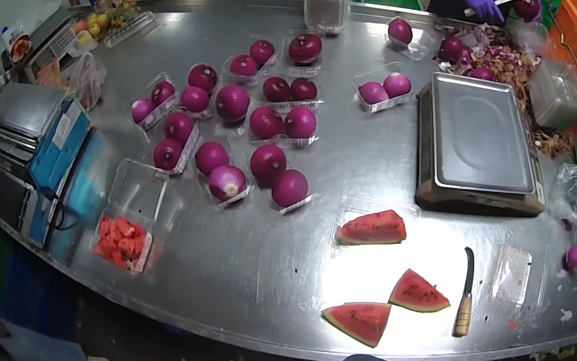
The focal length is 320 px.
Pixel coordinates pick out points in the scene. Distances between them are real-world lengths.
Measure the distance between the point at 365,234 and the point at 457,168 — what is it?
0.24 metres

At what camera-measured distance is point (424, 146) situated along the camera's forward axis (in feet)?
2.33

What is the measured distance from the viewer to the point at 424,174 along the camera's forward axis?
2.269 ft

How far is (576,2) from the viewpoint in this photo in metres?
0.67

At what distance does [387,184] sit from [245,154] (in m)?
0.34

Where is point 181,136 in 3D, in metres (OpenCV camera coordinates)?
(-0.277, -0.100, 0.790)

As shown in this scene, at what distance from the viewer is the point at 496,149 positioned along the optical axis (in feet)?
2.11

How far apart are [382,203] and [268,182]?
26.5 centimetres

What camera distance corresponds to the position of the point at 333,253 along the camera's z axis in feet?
2.30

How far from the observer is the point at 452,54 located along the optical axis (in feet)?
2.88

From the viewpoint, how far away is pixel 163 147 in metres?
0.78

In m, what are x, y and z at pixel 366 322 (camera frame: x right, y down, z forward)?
(0.128, 0.269, 0.549)

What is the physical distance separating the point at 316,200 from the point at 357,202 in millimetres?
94

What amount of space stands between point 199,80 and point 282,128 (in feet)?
0.97

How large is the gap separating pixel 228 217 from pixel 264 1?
2.721 feet

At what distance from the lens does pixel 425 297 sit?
0.57 m

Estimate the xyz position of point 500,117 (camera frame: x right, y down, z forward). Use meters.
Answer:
(0.525, -0.147, 0.668)

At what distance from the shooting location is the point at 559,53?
2.488ft
